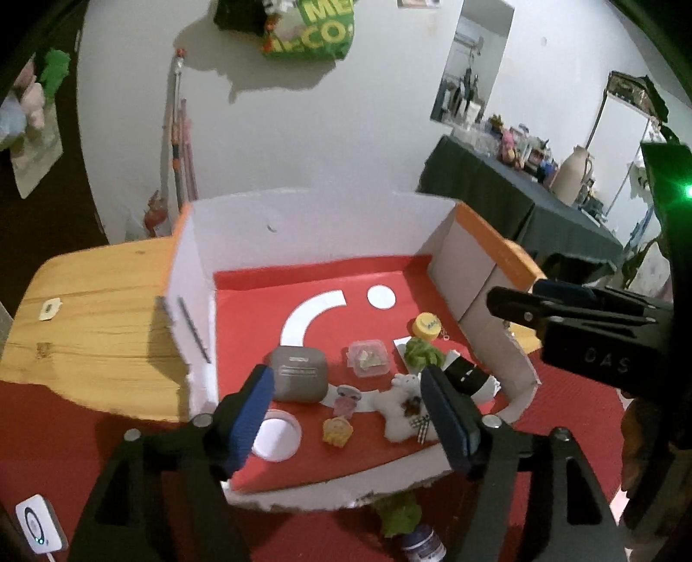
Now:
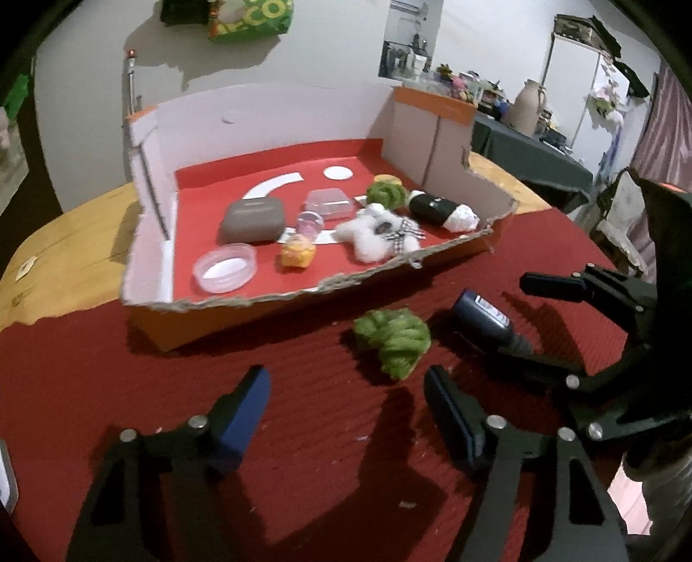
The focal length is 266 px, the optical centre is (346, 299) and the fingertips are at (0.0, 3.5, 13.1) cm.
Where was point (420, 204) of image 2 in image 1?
[452, 376]
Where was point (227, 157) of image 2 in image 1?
[269, 266]
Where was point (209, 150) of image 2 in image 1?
[251, 256]
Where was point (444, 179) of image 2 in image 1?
[483, 329]
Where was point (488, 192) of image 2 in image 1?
[518, 364]
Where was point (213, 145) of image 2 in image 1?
[255, 252]
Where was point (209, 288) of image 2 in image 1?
[258, 454]
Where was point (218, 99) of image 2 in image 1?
[263, 203]
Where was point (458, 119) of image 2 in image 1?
[513, 280]
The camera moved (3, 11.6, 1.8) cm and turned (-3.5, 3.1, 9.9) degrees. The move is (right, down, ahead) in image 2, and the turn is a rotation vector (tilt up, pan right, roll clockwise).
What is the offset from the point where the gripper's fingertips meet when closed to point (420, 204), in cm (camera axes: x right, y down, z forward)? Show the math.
In image 1: (452, 376)
Lens distortion: too large to triangulate
Depth ≈ 20.6 cm
Right of the camera ≈ 6.1 cm
Down from the camera ≈ -7.9 cm
Offset = (right, down, depth) − fingertips = (6.1, -7.9, 20.6) − (0.0, 3.5, 13.1) = (6.1, -11.4, 7.5) cm
Would closing now pinch that exact spot? no
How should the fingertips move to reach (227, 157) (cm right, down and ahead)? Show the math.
In image 1: (269, 266)
Lens distortion: too large to triangulate
Depth ≈ 23.2 cm
Right of the camera ≈ -12.6 cm
Down from the camera ≈ -15.0 cm
Offset = (right, down, depth) − fingertips = (-12.6, -15.0, 23.2) − (0.0, 3.5, 13.1) = (-12.6, -18.5, 10.1) cm
Would closing now pinch that exact spot? no
